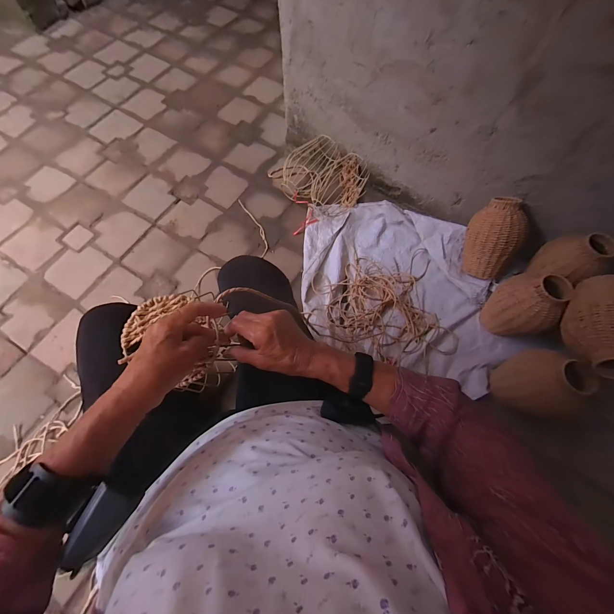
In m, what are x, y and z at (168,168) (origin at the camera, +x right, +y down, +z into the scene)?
(-0.621, -0.621, 1.231)

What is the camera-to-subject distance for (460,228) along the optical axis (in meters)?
1.09

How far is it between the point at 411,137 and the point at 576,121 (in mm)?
430

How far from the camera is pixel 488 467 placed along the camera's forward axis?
255 millimetres

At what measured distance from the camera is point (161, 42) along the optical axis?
1.64m

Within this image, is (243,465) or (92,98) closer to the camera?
(243,465)

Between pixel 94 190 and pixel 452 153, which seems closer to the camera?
pixel 452 153

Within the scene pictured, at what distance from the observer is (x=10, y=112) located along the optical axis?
1.34 m

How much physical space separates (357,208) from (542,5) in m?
0.69

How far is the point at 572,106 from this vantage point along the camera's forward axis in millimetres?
703

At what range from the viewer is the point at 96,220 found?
1.12m

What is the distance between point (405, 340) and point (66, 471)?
914 mm

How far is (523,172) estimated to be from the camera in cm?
88.1

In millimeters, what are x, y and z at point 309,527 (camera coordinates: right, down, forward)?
(2, 169, 210)

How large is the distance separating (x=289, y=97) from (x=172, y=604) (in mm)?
1351

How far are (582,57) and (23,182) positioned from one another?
194.5 centimetres

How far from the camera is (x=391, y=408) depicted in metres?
0.35

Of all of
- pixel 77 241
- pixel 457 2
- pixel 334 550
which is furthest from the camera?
pixel 77 241

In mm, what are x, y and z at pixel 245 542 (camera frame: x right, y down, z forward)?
(-49, 187, 218)

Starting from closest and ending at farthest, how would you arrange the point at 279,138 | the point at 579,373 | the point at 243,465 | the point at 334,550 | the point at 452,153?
the point at 334,550
the point at 243,465
the point at 579,373
the point at 452,153
the point at 279,138

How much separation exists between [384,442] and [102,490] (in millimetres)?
311

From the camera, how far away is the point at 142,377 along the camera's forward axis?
254 millimetres

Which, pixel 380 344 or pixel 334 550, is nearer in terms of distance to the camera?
pixel 334 550
